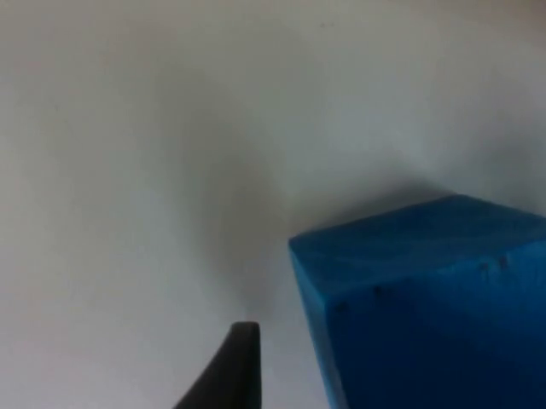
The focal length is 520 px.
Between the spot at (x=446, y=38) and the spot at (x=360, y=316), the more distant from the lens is the spot at (x=446, y=38).
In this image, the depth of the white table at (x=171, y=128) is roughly 13.0 cm.
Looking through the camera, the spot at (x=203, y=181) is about 13.3 cm away.
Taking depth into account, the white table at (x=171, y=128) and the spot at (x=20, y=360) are 7.1 cm apart.
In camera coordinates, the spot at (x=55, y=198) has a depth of 13.0 cm.
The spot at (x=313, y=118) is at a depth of 13.4 cm.
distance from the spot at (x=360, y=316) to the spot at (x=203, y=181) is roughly 6.0 cm
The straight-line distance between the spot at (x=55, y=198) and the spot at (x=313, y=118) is 6.7 cm.
